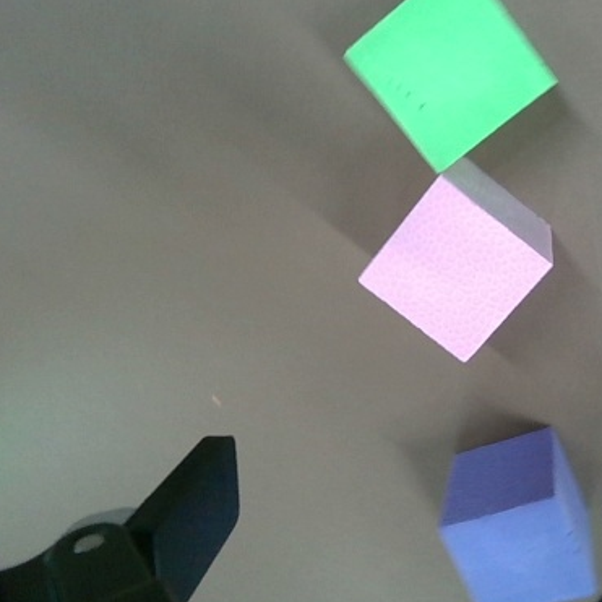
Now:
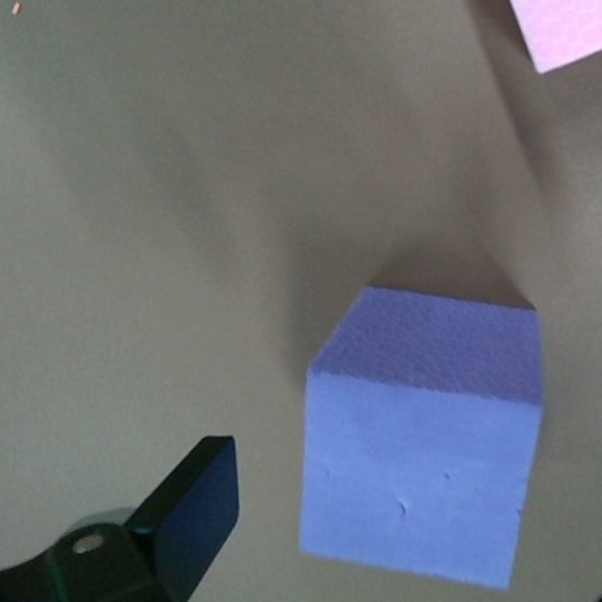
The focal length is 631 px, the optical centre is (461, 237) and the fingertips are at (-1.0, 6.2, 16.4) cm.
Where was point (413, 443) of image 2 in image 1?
[506, 541]
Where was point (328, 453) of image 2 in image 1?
[471, 563]
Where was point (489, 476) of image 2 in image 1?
[551, 540]
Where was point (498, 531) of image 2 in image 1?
[572, 565]
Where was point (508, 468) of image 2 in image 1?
[557, 532]
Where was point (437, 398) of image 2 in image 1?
[505, 514]
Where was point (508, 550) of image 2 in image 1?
[583, 573]
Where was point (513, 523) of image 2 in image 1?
[577, 558]
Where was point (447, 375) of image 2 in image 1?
[505, 499]
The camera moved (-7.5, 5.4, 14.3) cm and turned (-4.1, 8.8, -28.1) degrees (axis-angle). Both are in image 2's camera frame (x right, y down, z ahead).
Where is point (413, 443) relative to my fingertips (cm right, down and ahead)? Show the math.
In image 1: (506, 541)
Lens distortion: small
Corrected for the turn = (506, 541) rotated by (4.1, -8.8, 28.1) degrees = (277, 456)
Parallax in x = 277 - 413 = -136 px
Pixels from centre = 277 - 461 = -184 px
Depth = (focal length × move right - pixels from centre × move ahead) / parallax = (631 × (-7.5) - (-184) × 14.3) / (-136) = (-4732.5 - (-2631.2)) / (-136) = -2101.3 / (-136) = 15.5 cm
Right of the camera = (x - centre x) × depth / focal length = (413 - 461) × 15.5 / 631 = -1.2 cm
Down from the camera = (y - centre y) × depth / focal length = (443 - 237) × 15.5 / 631 = 5.1 cm
From the fingertips = (right, down, depth) - fingertips = (-1.2, 5.1, 15.5) - (-1.0, 6.2, 16.4) = (-0.2, -1.1, -0.9) cm
If I closed now, would that point be between the fingertips? maybe
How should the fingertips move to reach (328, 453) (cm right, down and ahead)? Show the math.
In image 1: (471, 563)
Lens distortion: small
Corrected for the turn = (471, 563) rotated by (4.1, -8.8, 28.1) degrees = (234, 461)
Parallax in x = 234 - 328 = -94 px
Pixels from centre = 234 - 461 = -227 px
Depth = (focal length × move right - pixels from centre × move ahead) / parallax = (631 × (-7.5) - (-227) × 14.3) / (-94) = (-4732.5 - (-3246.1)) / (-94) = -1486.4 / (-94) = 15.8 cm
Right of the camera = (x - centre x) × depth / focal length = (328 - 461) × 15.8 / 631 = -3.3 cm
Down from the camera = (y - centre y) × depth / focal length = (453 - 237) × 15.8 / 631 = 5.4 cm
From the fingertips = (right, down, depth) - fingertips = (-3.3, 5.4, 15.8) - (-1.0, 6.2, 16.4) = (-2.3, -0.8, -0.6) cm
If I closed now, would that point be between the fingertips? maybe
